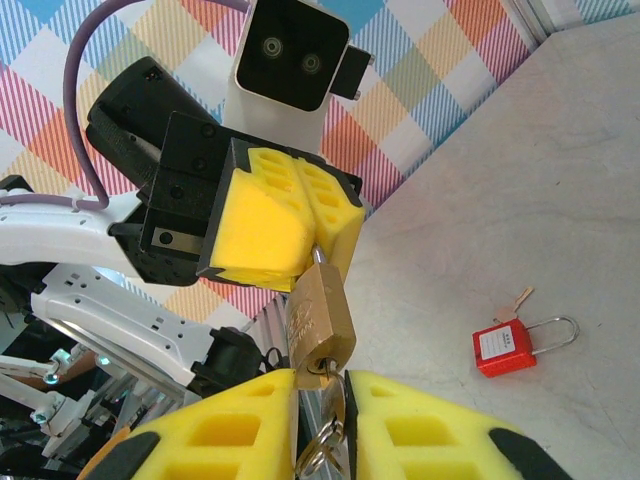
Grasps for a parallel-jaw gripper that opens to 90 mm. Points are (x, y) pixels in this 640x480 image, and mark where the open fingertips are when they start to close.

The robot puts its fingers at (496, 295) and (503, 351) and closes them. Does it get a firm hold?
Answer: No

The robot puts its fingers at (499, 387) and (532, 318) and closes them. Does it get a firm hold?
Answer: Yes

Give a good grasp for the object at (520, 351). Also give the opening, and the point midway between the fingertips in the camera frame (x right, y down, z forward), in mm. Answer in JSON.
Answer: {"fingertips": [[464, 370], [547, 318]], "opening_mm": 88, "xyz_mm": [174, 96, 359]}

